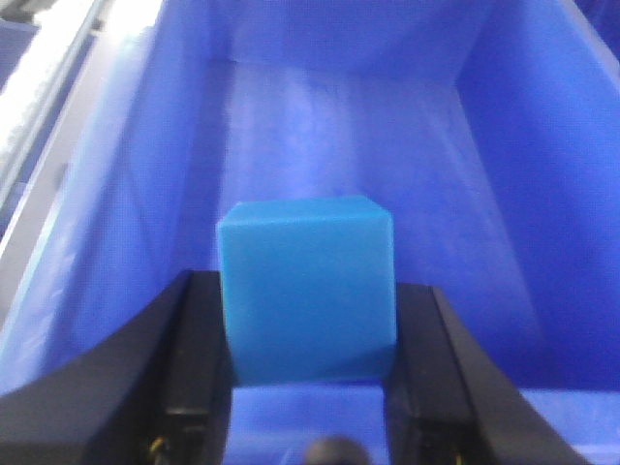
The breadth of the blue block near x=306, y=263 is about 34 millimeters.
